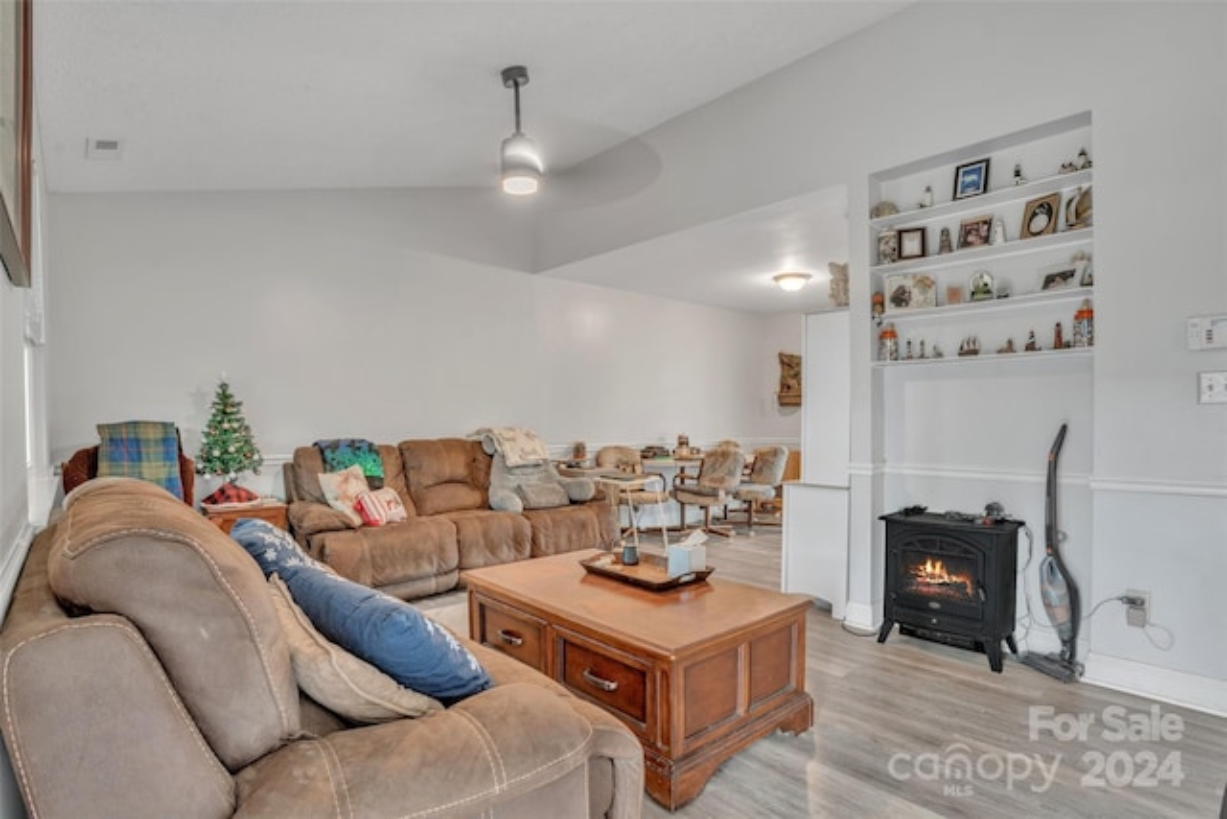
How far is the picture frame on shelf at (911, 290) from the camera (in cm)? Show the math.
Edge pixels: (884, 292), (937, 292)
True span ≈ 28.0 cm
Apparent span = 937 − 884 = 53 px
Focal length ≈ 680 px
Distance from the camera = focal length × true span / apparent span = 680 × 28.0 / 53 = 359.2 cm
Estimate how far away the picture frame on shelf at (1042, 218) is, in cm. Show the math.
Edge pixels: (1039, 196), (1039, 236)
True span ≈ 18.7 cm
Apparent span = 236 − 196 = 40 px
Distance from the camera = focal length × true span / apparent span = 680 × 18.7 / 40 = 317.9 cm
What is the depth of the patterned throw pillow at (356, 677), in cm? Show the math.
Edge pixels: (269, 576), (440, 710)
True span ≈ 40.0 cm
Apparent span = √((440 − 269)² + (710 − 576)²) = 217 px
Distance from the camera = focal length × true span / apparent span = 680 × 40.0 / 217 = 125.3 cm
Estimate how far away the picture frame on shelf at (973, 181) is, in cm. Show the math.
Edge pixels: (971, 161), (971, 197)
True span ≈ 18.0 cm
Apparent span = 197 − 161 = 36 px
Distance from the camera = focal length × true span / apparent span = 680 × 18.0 / 36 = 340.0 cm
